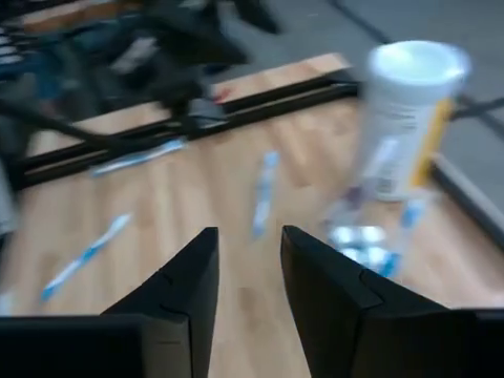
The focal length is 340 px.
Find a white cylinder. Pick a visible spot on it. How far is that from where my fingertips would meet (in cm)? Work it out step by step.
Where the fingertips would meet: pixel (257, 244), depth ≈ 10.9 cm
White cylinder: pixel (418, 68), depth ≈ 40.0 cm
Forward = object depth - fingertip depth = 40.0 - 10.9 = 29.1 cm
Right of the fingertips ≈ 21.9 cm
Down from the fingertips ≈ -15.7 cm
Total distance = sqrt(forward^2 + right^2 + down^2) = sqrt(29.1^2 + 21.9^2 + (-15.7)^2) = 39.7 cm
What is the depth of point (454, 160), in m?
1.612
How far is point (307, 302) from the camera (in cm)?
8.9
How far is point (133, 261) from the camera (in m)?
0.539
